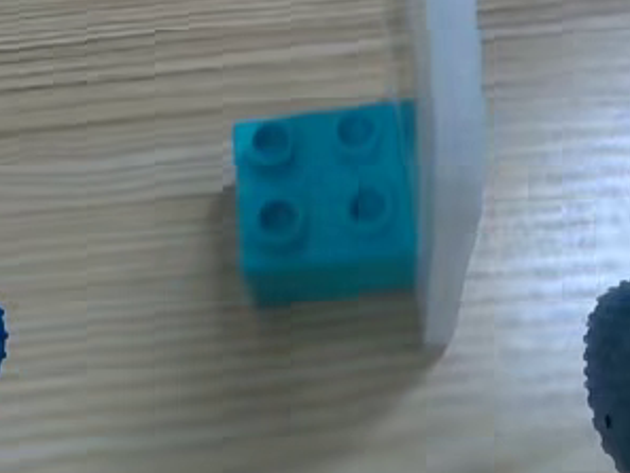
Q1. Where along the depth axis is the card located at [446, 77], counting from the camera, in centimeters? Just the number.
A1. 9.7

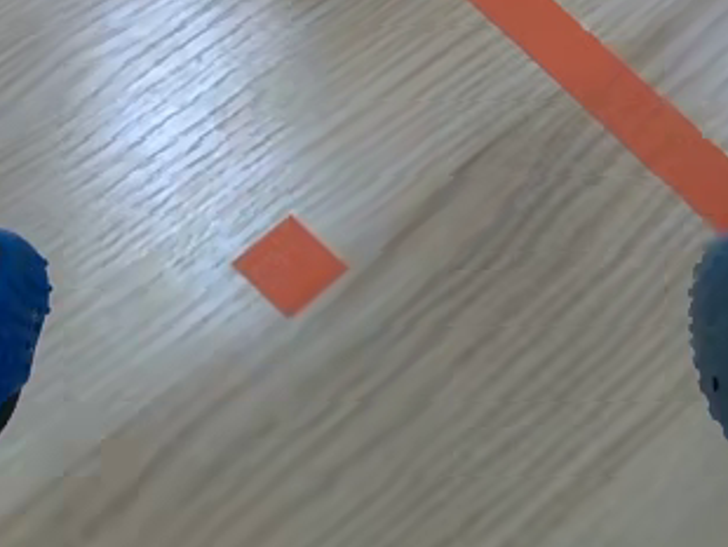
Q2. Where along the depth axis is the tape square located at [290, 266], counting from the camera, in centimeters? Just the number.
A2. 22.6

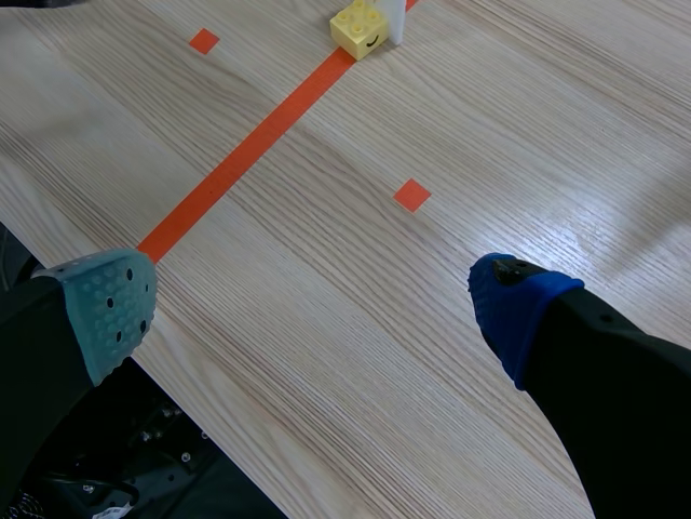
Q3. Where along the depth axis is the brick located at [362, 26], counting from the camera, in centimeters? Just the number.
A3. 32.5

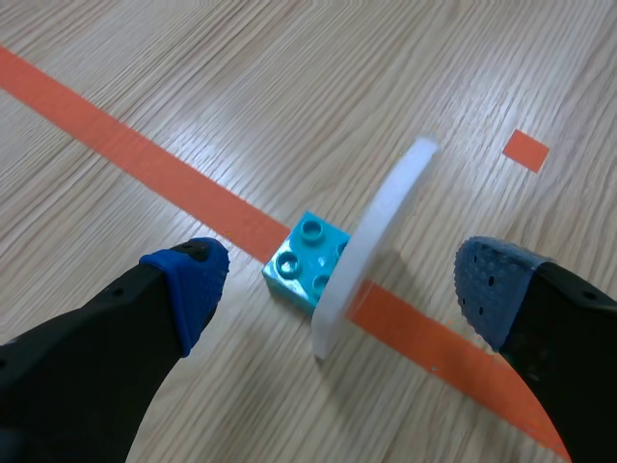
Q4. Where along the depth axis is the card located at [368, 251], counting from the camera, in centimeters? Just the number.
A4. 9.7

